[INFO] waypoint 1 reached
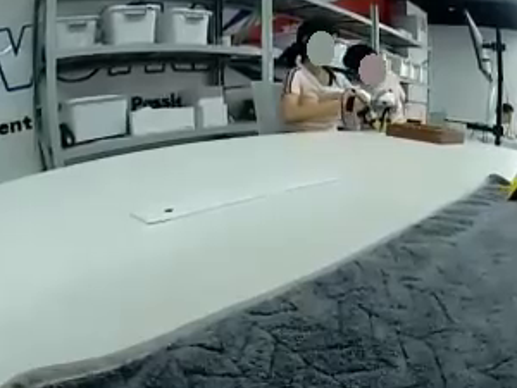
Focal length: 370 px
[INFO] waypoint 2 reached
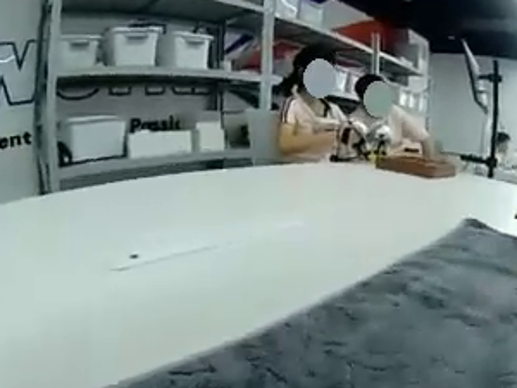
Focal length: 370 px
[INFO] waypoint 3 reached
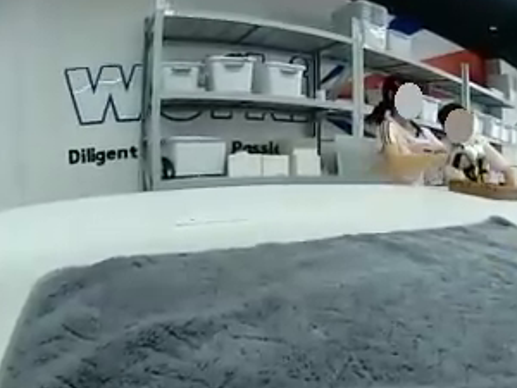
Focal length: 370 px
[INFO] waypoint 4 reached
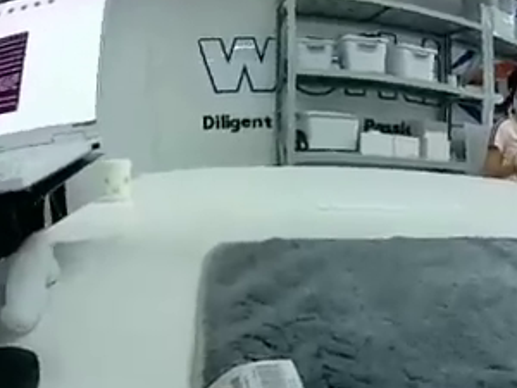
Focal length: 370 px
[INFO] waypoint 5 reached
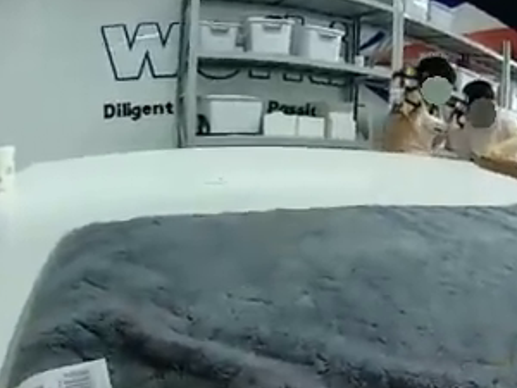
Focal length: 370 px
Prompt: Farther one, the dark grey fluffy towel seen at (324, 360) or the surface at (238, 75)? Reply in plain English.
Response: Farther: the surface at (238, 75)

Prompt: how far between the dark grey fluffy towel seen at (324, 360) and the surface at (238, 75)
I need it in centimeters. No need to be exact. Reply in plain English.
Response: They're about 293 cm apart.

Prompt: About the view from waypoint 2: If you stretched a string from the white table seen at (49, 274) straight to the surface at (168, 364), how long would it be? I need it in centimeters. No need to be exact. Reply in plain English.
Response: roughly 21 cm

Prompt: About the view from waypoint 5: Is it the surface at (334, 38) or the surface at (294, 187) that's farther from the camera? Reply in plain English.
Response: I think the surface at (334, 38).

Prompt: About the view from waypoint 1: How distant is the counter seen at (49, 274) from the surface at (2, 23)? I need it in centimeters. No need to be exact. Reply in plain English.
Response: About 258 cm apart.

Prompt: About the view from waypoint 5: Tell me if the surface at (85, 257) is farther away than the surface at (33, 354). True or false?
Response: true

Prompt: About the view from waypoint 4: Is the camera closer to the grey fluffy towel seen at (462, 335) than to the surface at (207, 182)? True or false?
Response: true

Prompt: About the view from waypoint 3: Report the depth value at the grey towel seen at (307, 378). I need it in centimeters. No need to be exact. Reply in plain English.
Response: Maybe 14 cm.

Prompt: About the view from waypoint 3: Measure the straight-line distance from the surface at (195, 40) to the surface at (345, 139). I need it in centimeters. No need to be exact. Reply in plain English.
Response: They're about 154 cm apart.

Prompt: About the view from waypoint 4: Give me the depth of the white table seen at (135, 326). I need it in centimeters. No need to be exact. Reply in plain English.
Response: The depth is 24 cm.

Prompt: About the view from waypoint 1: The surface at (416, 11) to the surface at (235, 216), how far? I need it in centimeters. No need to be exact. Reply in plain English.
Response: Around 578 cm, point to point.

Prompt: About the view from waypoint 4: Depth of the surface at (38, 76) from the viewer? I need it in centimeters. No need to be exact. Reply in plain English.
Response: The camera is 39 cm from the surface at (38, 76).

